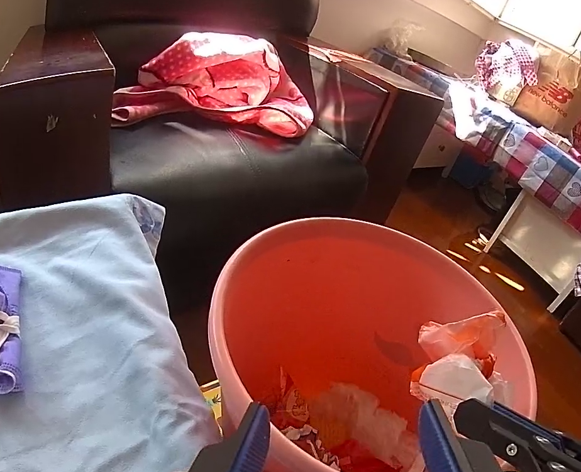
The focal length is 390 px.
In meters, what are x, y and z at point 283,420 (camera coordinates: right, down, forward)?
(-0.010, 0.175, 0.341)

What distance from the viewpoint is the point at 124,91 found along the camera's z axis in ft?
2.416

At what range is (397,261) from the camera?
321 mm

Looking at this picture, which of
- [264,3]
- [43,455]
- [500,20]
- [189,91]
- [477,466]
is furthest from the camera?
[500,20]

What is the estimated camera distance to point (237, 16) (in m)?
0.972

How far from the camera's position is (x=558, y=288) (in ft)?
3.908

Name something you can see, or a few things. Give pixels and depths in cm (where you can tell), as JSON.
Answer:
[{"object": "checked cloth", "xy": [558, 164], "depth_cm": 108.1}, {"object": "clear plastic wrap", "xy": [370, 422]}, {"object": "pink basin", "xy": [250, 290], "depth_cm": 26.1}, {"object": "red garment", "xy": [225, 82], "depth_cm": 84.0}, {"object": "black armchair", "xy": [225, 164], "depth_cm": 69.3}]

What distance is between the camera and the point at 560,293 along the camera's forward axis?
116.1 centimetres

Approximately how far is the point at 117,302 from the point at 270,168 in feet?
1.764

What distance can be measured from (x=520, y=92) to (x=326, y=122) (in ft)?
3.466

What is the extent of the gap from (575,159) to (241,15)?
1.179 metres

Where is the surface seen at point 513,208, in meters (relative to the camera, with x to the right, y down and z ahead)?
(0.823, -0.136, 1.288)

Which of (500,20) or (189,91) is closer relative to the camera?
(189,91)

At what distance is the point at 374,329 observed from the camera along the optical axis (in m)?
0.358

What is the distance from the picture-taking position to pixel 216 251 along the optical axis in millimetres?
719

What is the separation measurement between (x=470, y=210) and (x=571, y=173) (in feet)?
2.218

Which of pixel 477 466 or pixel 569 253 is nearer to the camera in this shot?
pixel 477 466

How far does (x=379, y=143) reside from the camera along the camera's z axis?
0.829 meters
